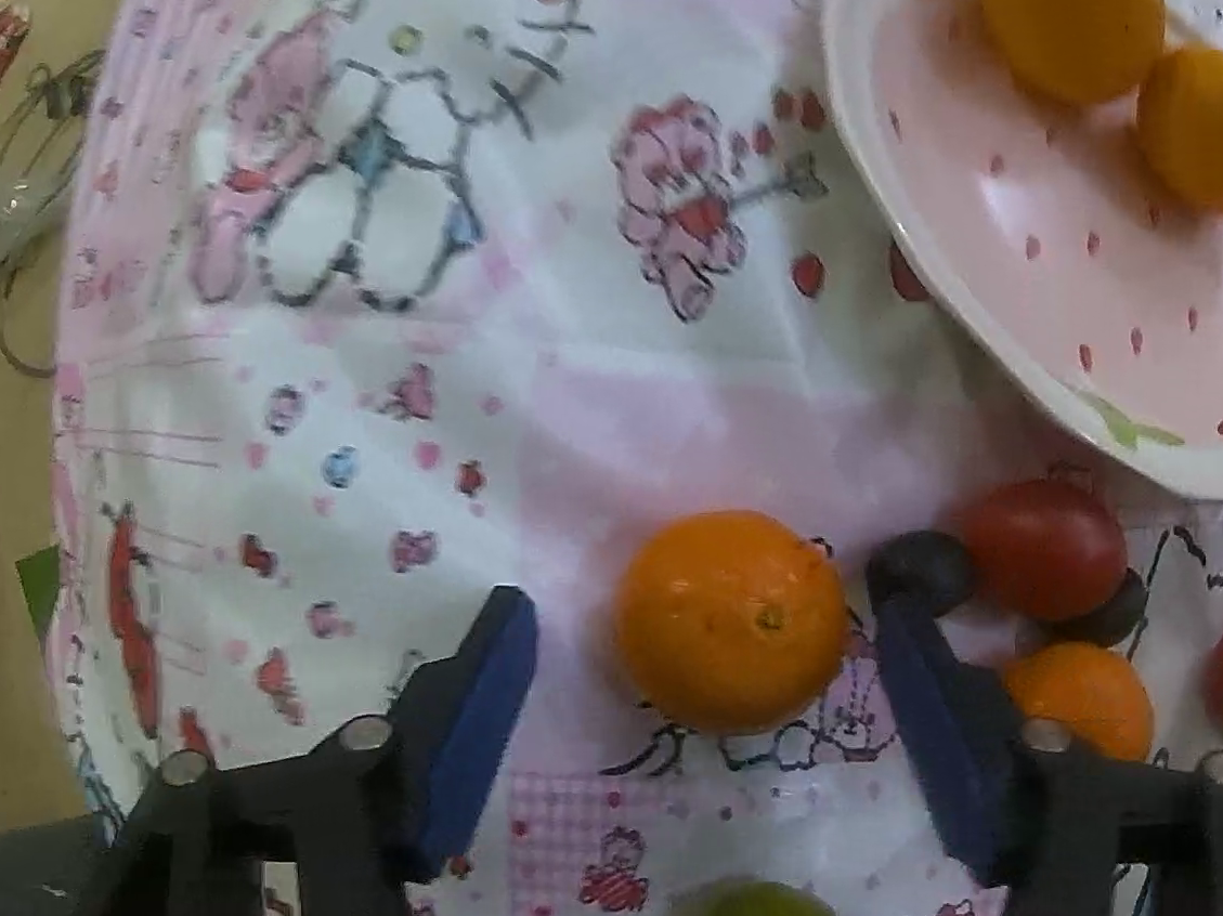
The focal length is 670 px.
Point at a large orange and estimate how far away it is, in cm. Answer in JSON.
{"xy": [731, 622], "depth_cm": 10.7}
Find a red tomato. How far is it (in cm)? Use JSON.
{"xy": [1045, 548], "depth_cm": 12.9}
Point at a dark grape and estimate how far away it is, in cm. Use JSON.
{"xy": [921, 567], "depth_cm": 13.3}
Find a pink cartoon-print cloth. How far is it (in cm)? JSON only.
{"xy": [439, 345], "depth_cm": 12.8}
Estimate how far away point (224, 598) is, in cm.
11.1
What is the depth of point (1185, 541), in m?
0.151
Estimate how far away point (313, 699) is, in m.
0.111
